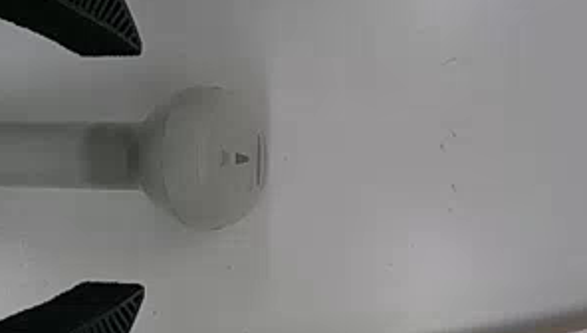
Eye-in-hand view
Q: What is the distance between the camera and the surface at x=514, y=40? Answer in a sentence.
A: I'd say 31.5 cm.
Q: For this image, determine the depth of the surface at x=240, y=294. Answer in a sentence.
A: That's 25.7 cm.
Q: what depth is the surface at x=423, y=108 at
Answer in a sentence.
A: The camera is 29.3 cm from the surface at x=423, y=108.
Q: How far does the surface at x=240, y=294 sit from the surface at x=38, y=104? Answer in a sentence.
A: I'd say 15.3 cm.
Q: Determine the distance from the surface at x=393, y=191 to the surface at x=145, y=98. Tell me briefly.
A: Roughly 16.5 cm.
